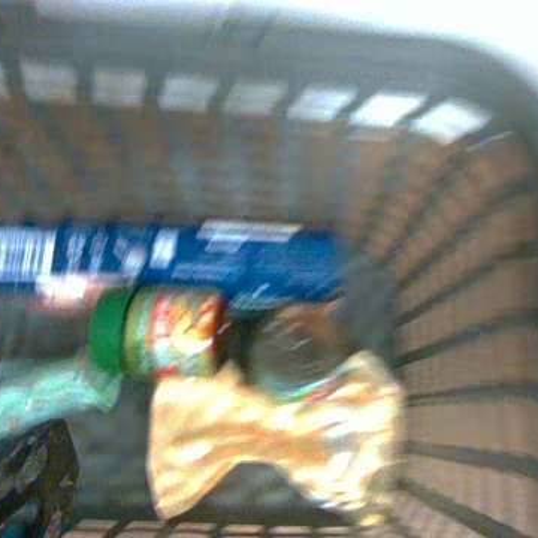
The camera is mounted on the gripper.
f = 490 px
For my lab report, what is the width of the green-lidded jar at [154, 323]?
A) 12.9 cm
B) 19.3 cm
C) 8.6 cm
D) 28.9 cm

C

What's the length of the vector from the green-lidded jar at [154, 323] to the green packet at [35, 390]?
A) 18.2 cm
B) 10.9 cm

B

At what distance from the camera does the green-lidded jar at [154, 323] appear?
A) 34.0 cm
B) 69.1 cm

A

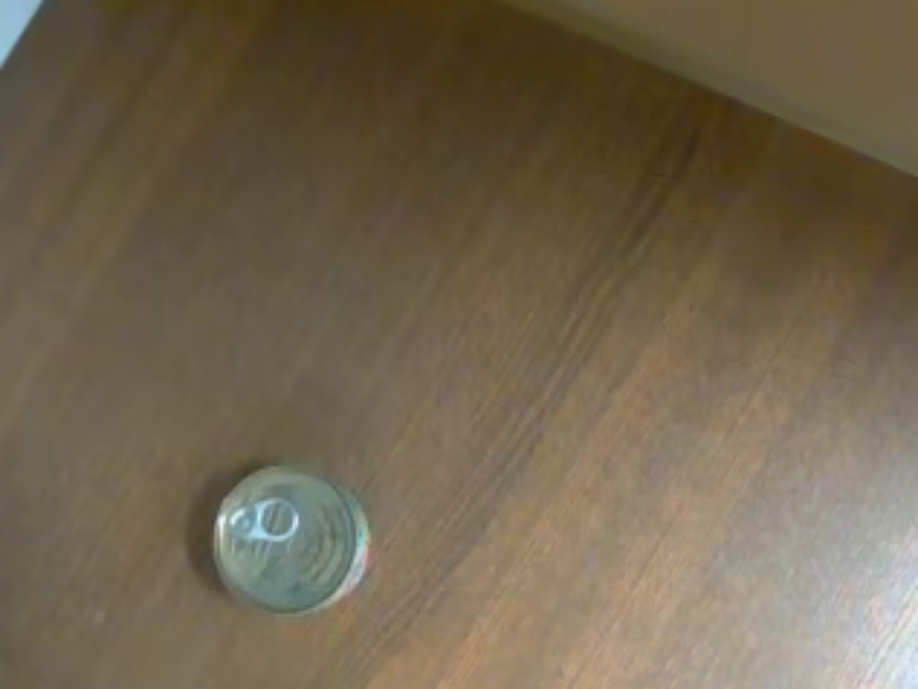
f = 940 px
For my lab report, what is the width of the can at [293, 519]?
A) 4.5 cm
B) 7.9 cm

B

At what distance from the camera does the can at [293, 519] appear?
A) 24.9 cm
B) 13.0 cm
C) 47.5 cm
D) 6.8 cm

C

